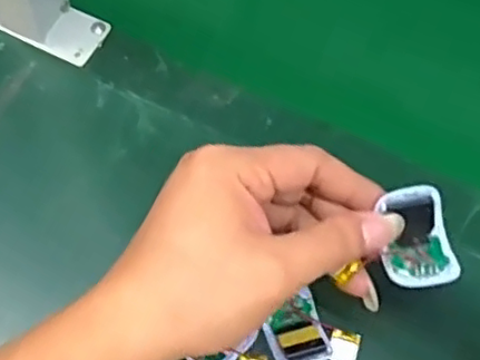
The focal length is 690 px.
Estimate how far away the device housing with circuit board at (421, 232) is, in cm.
30.4
